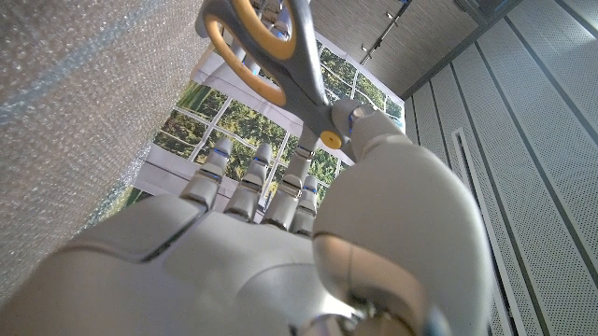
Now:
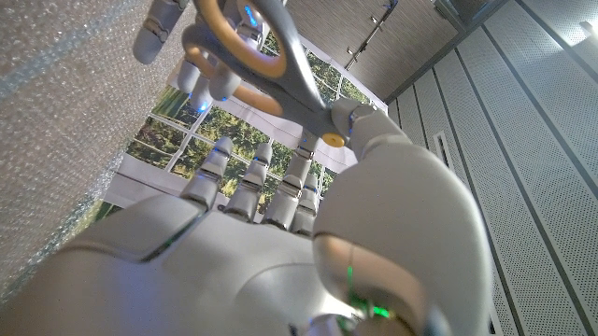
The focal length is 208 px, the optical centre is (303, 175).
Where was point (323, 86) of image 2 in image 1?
[338, 81]
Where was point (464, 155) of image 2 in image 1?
[485, 152]
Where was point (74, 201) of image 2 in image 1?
[108, 185]
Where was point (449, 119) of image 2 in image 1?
[469, 116]
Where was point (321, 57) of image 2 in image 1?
[337, 52]
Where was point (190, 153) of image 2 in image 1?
[211, 144]
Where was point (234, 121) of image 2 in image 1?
[252, 115]
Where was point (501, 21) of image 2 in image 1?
[526, 11]
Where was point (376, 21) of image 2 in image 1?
[391, 16]
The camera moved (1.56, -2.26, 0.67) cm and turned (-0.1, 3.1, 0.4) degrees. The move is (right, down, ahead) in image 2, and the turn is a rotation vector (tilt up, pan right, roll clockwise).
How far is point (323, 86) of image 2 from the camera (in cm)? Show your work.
In image 1: (338, 81)
Lens distortion: small, but non-square pixels can throw off triangulation
Depth by eye: about 90.7 cm
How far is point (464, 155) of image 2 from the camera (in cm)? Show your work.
In image 1: (485, 152)
Lens distortion: small
With the camera's turn undone = (485, 152) rotated by (0.1, -3.1, -0.4) degrees = (466, 151)
Shift in y = 151 - 155 = -4 px, too small to triangulate
Depth by eye: about 133.6 cm
